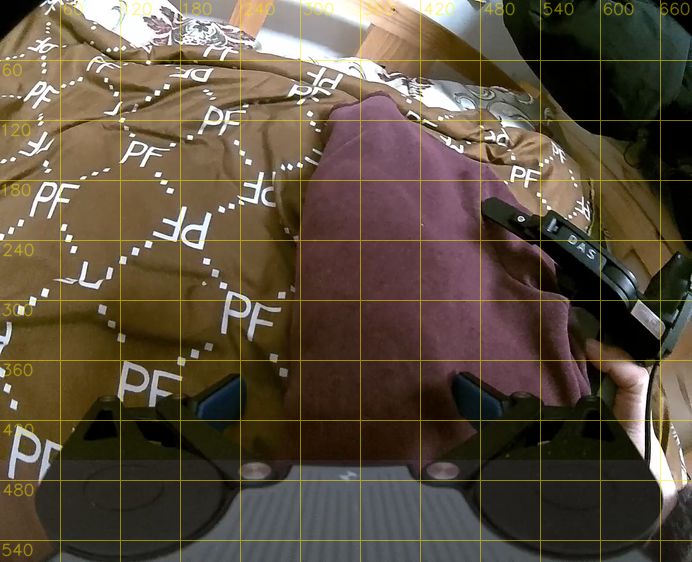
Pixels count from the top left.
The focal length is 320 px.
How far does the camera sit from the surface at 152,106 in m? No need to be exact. 0.18
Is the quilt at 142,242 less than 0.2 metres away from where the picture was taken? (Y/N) Y
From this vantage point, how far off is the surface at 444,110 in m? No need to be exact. 0.29
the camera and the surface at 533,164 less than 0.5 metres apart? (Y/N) Y
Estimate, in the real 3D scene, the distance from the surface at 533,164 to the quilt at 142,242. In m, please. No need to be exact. 0.38
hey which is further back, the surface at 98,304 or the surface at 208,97 surface at 208,97
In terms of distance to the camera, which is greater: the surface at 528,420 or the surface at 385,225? surface at 385,225
